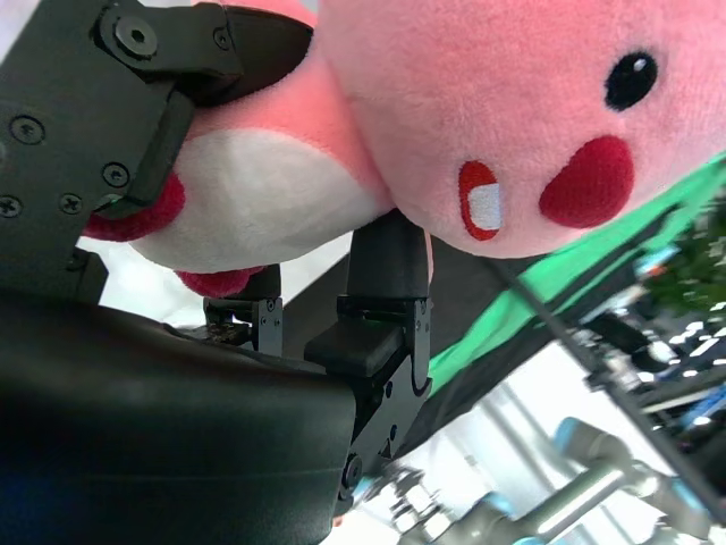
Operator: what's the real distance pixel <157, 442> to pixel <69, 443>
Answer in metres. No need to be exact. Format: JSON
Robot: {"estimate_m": 0.01}
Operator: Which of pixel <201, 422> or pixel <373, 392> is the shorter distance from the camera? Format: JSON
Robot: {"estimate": "pixel <201, 422>"}
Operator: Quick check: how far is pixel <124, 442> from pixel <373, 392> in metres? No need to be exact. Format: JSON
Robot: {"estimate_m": 0.06}
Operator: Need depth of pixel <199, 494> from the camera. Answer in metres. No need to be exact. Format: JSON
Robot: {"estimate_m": 0.06}
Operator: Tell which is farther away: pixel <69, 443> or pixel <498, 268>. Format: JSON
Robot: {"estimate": "pixel <498, 268>"}
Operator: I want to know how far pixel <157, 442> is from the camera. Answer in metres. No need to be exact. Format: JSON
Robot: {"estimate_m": 0.06}
